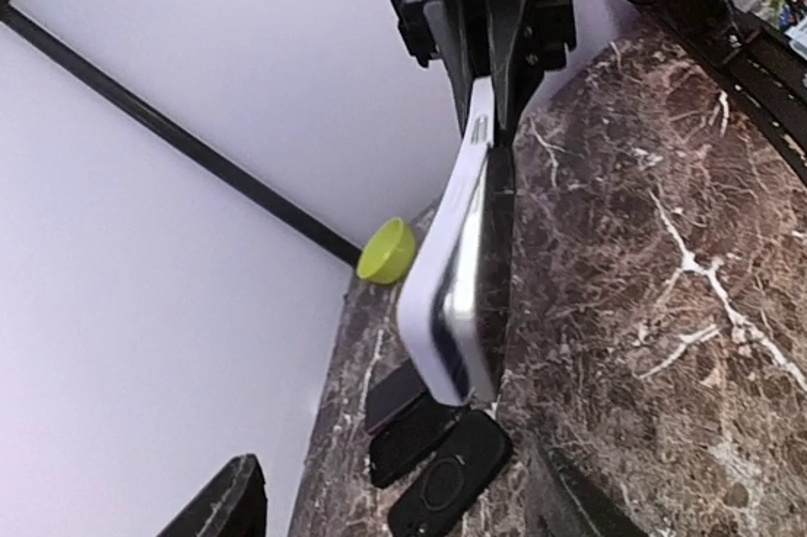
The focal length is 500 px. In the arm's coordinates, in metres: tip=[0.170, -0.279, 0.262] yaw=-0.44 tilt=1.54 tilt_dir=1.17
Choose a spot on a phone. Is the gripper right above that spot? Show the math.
Phone: pixel (473, 456)
Going straight down, the gripper lands: below the picture
Error right in the picture ≈ -0.175 m
Error up in the picture ≈ 0.206 m
Picture right, in the arm's axes = (cos(yaw), sin(yaw)) = (cos(-0.44), sin(-0.44)) = (0.905, -0.426)
Picture up, in the arm's axes = (-sin(yaw), cos(yaw)) = (0.426, 0.905)
Move = error right · picture right + error up · picture up = -0.175 · (0.905, -0.426) + 0.206 · (0.426, 0.905) = (-0.071, 0.261) m
Goal = tip + move = (0.170, -0.279) + (-0.071, 0.261) = (0.099, -0.018) m
Distance to move = √((-0.071)² + 0.261²) = 0.270 m
Lined up (within 0.02 m)? 0.270 ≥ 0.02, so no
